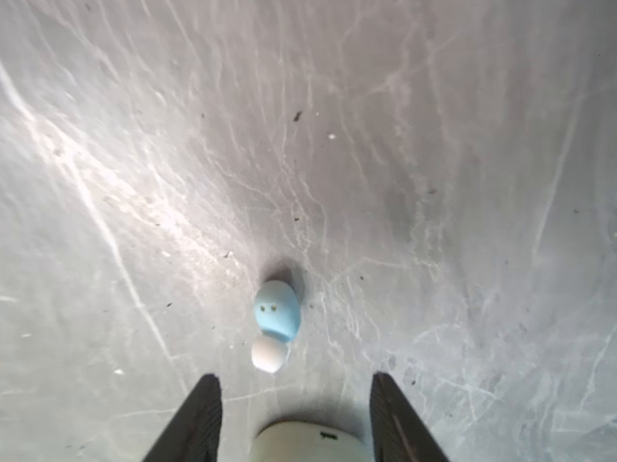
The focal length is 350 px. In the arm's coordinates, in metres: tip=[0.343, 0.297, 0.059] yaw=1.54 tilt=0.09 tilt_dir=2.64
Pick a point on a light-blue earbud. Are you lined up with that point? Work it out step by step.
Light-blue earbud: at (276, 311)
Where the gripper would land: (288, 308)
Gap right in the image ≈ -0.004 m
Gap up in the image ≈ 0.000 m
Image right, in the arm's axes = (cos(yaw), sin(yaw)) = (cos(1.54), sin(1.54)) = (0.031, 1.000)
Image up, in the arm's axes = (-sin(yaw), cos(yaw)) = (-1.000, 0.031)
Move = gap right × image right + gap up × image up = -0.004 × (0.031, 1.000) + 0.000 × (-1.000, 0.031) = (0.000, -0.004) m
Target = tip + move = (0.343, 0.297) + (0.000, -0.004) = (0.343, 0.293) m
Distance to move = √(0.000² + (-0.004)²) = 0.004 m
Lined up (within 0.02 m)? 0.004 < 0.02, so yes
